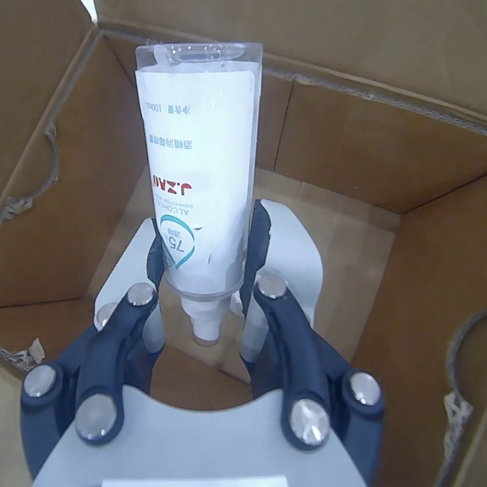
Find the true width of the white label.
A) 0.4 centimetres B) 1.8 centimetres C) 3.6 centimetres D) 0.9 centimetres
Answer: C
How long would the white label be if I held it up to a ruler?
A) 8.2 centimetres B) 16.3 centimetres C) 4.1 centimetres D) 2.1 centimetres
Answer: A
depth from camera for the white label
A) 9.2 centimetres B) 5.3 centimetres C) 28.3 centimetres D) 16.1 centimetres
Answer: A
